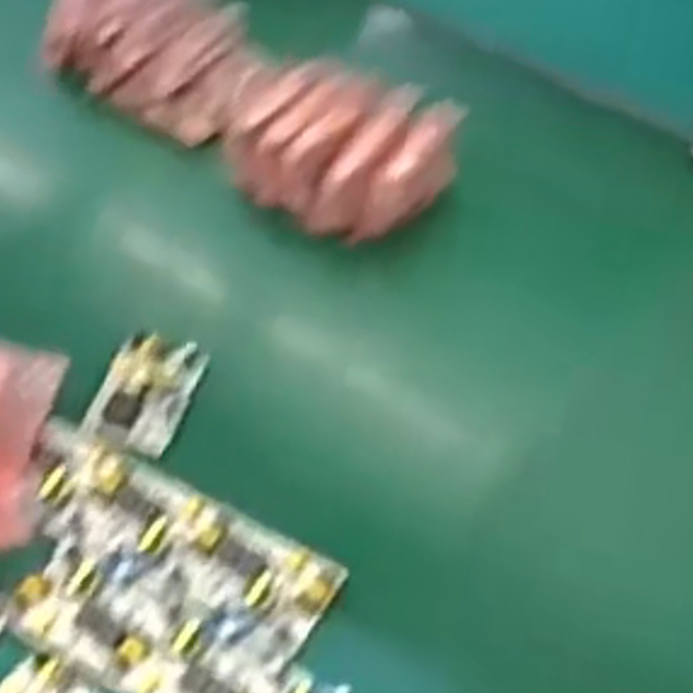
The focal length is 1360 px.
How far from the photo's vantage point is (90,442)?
933 mm

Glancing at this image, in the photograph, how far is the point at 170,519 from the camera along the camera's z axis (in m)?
0.894

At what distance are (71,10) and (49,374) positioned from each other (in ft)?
1.320

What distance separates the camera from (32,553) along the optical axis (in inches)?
34.80

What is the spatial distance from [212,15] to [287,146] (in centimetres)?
19.6

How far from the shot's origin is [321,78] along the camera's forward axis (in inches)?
43.08

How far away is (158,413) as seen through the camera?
97.3 centimetres

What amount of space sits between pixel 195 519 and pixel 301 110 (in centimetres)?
34.8

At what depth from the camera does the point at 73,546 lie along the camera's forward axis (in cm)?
88.5

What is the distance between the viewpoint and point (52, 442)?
0.929 meters

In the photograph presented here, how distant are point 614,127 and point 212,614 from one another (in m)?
0.565

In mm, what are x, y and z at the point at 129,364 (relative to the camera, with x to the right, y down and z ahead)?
(-156, 13, 994)

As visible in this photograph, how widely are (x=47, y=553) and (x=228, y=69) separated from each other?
1.529ft

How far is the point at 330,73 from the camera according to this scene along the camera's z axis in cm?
110.0

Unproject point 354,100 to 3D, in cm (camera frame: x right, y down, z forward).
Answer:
(0.7, -19.4, 107.3)

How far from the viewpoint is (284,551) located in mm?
877

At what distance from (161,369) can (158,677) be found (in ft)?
0.783

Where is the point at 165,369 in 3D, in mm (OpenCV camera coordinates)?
(-129, 16, 986)
